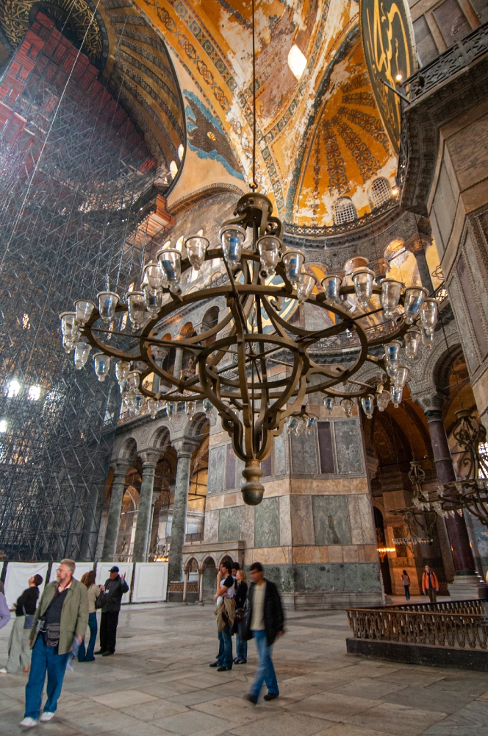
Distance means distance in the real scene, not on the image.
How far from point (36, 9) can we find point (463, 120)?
22209 mm

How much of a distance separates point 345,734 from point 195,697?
1.28m

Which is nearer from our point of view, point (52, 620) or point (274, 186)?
point (52, 620)

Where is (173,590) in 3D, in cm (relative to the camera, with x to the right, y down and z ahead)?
(-203, 643, 1276)

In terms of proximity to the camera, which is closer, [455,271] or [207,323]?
[455,271]

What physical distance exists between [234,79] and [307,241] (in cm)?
591

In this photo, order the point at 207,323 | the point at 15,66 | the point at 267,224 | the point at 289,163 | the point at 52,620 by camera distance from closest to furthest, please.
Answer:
the point at 52,620 → the point at 267,224 → the point at 289,163 → the point at 207,323 → the point at 15,66

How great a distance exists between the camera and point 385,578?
50.5ft

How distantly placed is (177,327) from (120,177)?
919 cm

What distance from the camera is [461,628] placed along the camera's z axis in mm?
3994

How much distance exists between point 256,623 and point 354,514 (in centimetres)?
807

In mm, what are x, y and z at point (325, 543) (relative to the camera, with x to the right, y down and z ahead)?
(1911, 4125, 10375)

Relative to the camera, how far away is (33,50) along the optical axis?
782 inches

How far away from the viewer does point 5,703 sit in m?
3.10

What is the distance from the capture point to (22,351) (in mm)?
15992

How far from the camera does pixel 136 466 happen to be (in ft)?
67.8

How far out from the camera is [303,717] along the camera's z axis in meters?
2.75

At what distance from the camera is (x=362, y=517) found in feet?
34.7

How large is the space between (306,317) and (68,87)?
58.2ft

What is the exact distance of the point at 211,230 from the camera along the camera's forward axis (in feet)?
55.8

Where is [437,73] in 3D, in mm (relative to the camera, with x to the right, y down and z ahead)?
(2311, -3513, 5262)

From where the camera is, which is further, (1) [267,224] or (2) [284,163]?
(2) [284,163]

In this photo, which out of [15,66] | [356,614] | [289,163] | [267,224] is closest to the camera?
[267,224]
